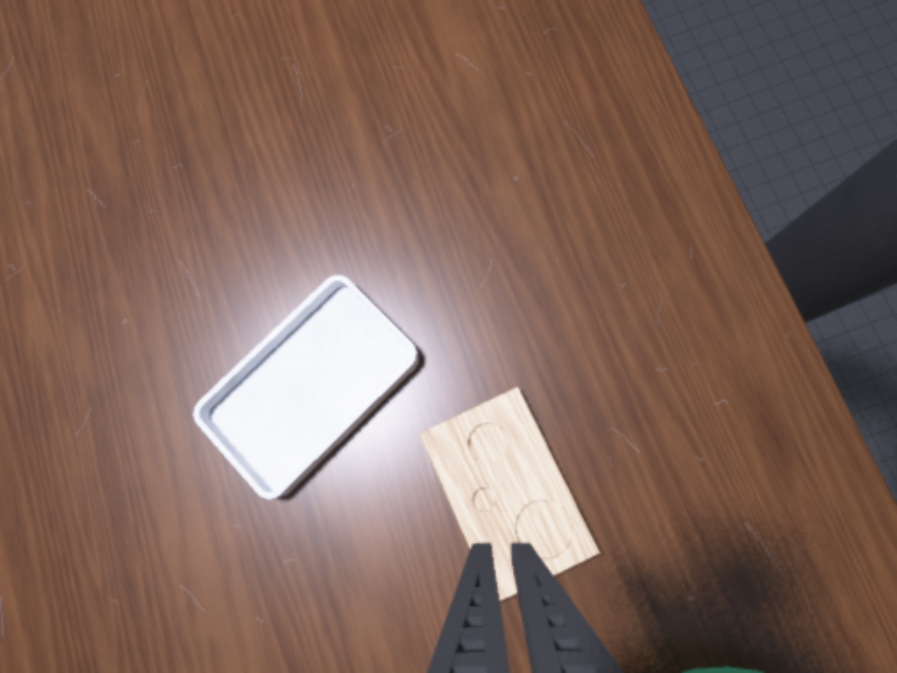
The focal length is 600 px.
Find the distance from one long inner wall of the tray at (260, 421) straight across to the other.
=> approximately 7 cm
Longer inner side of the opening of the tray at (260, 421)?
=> approximately 12 cm
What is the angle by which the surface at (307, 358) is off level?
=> approximately 0 deg
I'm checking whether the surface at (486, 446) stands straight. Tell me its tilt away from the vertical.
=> approximately 90 deg
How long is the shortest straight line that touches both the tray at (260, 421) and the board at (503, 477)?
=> approximately 3 cm
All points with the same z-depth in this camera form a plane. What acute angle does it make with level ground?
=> approximately 12 deg
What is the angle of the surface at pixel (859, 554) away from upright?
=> approximately 90 deg
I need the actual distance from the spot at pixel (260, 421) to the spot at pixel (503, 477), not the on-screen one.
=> approximately 15 cm
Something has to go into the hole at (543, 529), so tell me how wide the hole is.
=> approximately 3 cm
